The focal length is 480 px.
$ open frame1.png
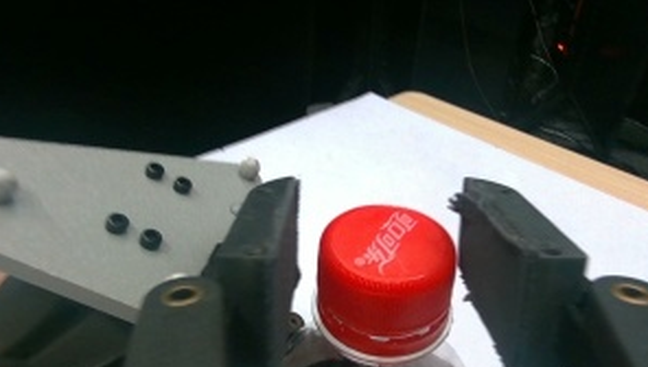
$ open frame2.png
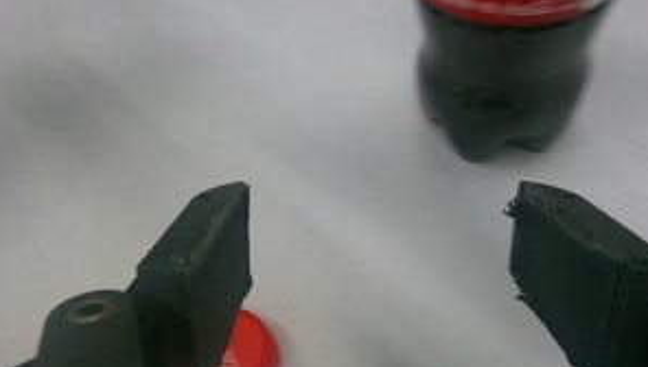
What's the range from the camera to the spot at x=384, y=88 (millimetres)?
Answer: 221mm
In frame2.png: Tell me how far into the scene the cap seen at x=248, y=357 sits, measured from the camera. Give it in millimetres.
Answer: 144mm
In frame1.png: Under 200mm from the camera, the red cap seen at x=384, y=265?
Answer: yep
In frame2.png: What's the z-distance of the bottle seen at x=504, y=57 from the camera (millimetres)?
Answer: 143mm
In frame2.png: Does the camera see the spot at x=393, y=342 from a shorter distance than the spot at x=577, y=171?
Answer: yep
